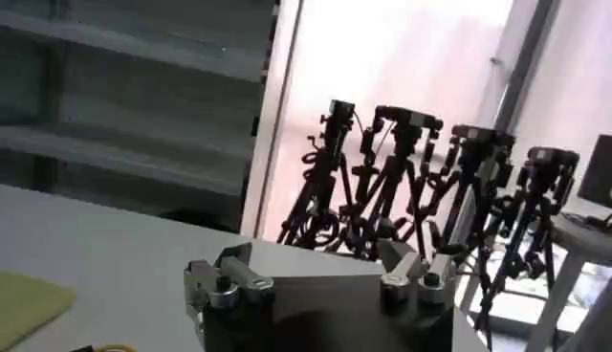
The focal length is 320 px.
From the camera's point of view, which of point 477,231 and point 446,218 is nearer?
point 477,231

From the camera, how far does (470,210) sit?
48.60 inches

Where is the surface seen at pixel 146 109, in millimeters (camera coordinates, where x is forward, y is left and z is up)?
(1322, 685, 305)

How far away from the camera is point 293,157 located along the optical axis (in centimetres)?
149.0

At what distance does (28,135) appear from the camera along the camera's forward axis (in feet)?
3.480

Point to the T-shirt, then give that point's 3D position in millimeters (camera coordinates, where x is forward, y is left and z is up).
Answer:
(29, 304), at (310, 277, -121)

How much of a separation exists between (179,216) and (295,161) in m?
0.574

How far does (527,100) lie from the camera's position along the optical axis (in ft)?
4.973

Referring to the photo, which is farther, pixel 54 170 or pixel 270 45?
pixel 54 170

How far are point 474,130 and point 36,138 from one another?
4.999ft

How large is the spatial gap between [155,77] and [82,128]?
36.0 centimetres

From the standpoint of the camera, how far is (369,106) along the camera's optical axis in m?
1.500

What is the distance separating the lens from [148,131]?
1.343 metres

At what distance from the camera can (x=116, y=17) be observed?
1266mm

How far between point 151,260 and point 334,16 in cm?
132.1

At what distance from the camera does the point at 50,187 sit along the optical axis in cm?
136.5

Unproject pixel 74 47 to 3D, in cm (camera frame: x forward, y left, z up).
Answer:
(127.5, 95.9, 54.8)

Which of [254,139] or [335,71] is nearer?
[254,139]
